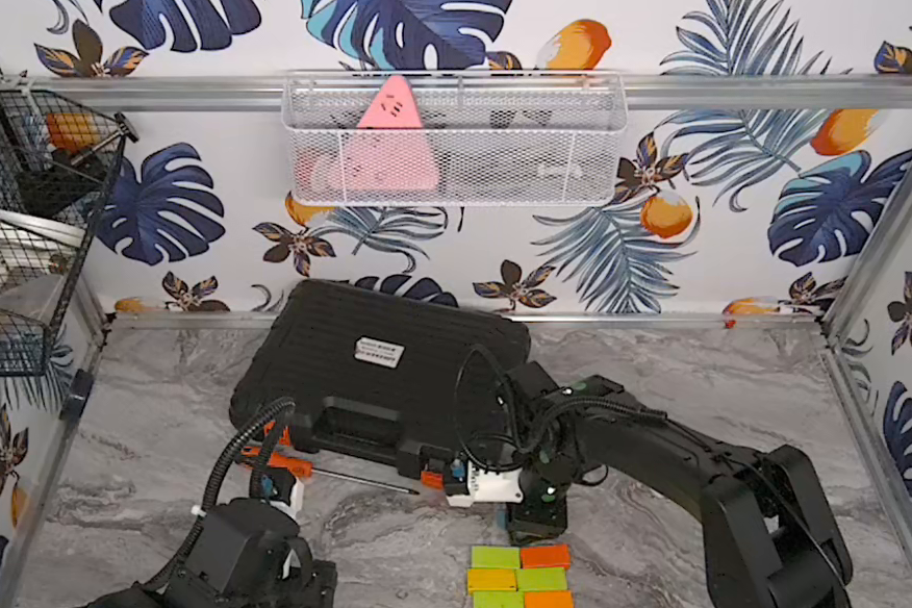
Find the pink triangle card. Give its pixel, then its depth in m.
(389, 138), 0.940 m
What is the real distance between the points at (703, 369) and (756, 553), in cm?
66.1
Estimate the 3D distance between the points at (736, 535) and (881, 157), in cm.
75.0
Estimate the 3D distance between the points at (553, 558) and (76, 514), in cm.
62.3
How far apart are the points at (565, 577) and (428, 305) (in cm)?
49.1
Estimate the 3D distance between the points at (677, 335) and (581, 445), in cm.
56.5
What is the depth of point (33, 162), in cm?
101.2
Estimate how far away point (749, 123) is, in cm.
101.2
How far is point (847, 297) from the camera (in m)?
1.201
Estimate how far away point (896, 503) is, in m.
1.077
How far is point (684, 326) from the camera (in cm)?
126.2
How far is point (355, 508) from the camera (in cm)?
102.8
